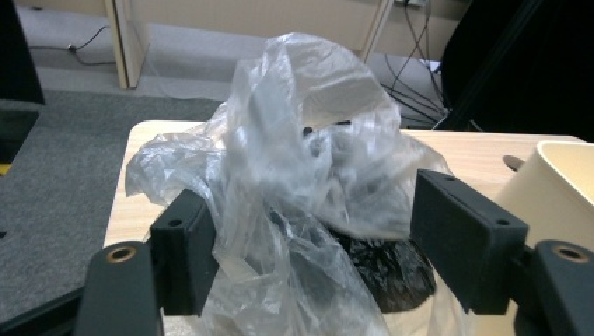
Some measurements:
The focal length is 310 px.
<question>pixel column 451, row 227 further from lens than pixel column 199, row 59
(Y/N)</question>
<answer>N</answer>
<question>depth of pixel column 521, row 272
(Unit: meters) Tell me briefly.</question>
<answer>The camera is 0.06 m from pixel column 521, row 272.</answer>
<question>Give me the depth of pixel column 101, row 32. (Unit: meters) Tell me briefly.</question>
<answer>Estimated at 1.81 m.</answer>
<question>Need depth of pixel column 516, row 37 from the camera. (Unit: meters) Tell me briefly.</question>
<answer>Estimated at 1.24 m.</answer>
